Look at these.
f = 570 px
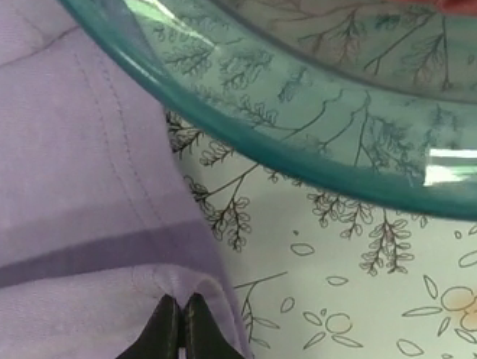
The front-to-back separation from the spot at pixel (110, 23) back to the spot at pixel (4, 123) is 96 mm.
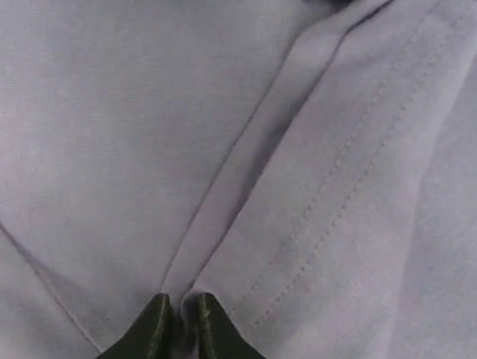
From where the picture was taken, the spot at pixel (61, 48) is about 150 mm away.
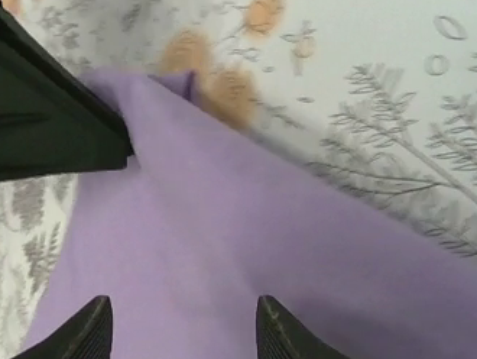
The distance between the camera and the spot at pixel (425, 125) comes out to 184 mm.
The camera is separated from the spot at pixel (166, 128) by 229 mm.
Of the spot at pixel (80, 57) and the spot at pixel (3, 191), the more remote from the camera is the spot at pixel (3, 191).
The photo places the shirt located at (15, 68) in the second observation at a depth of 150 mm.
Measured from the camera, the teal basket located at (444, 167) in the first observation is 80 mm away.
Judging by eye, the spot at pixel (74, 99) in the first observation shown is 168 mm from the camera.
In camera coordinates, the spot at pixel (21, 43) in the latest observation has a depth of 222 mm.
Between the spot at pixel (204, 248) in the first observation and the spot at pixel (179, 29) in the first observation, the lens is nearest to the spot at pixel (179, 29) in the first observation.
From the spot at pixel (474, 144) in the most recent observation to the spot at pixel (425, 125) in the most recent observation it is 17 mm.
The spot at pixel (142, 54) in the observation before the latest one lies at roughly 150 mm from the camera.
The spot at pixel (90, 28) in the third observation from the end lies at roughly 77 mm from the camera.
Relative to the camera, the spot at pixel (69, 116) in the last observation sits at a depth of 221 mm.
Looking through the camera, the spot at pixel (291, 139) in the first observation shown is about 80 mm away.
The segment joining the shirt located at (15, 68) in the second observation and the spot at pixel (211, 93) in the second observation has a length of 53 mm.
